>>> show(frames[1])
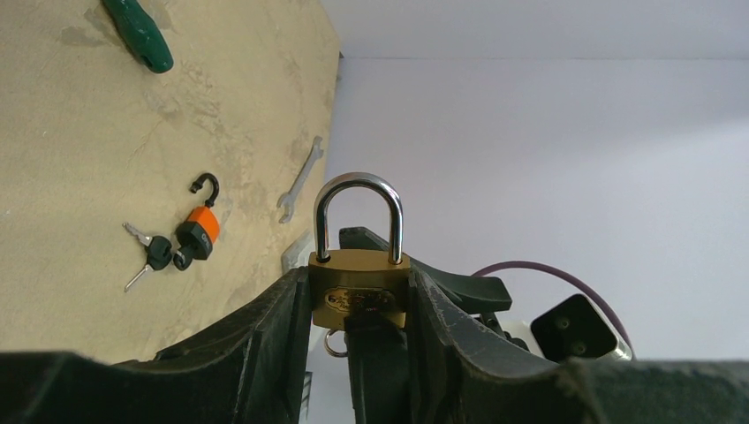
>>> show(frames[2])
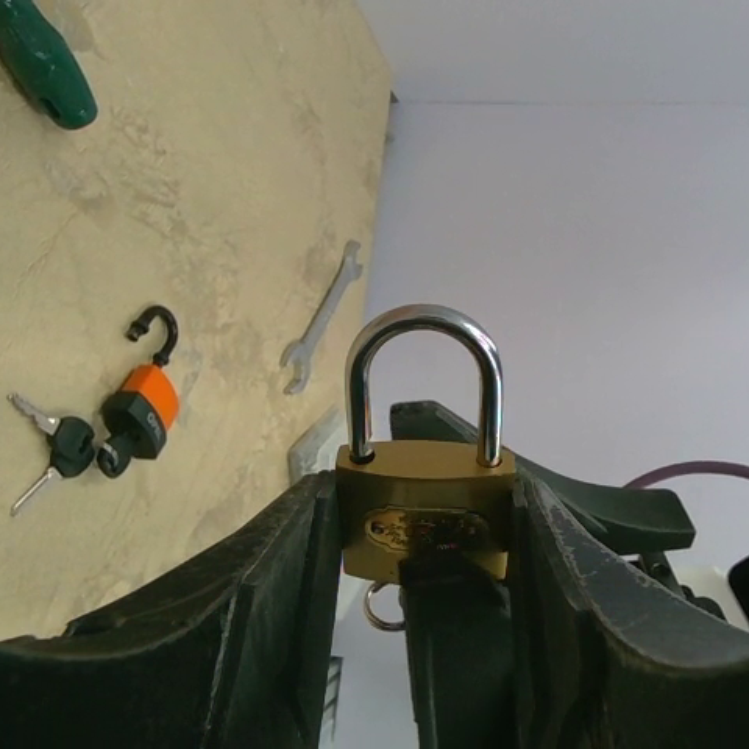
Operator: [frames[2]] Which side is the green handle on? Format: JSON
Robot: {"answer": "left"}
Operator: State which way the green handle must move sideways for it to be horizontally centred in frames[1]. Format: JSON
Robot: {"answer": "right"}
